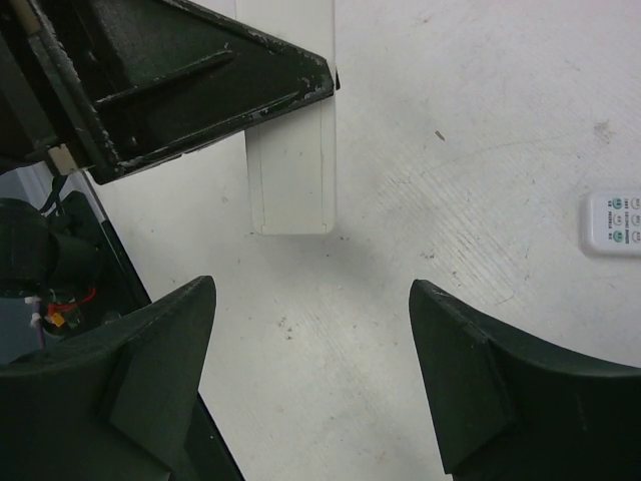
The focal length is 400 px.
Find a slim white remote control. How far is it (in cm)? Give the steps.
Location: (611, 219)
Edge pixels: (610, 190), (610, 255)
Size in the image = 255 - 190 = 65 px
True size ~ 4.8 cm
Depth = focal length * true size / size in the image = 400 * 4.8 / 65 = 29.5 cm
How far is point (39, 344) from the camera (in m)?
0.48
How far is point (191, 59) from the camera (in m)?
0.13
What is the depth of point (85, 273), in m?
0.44
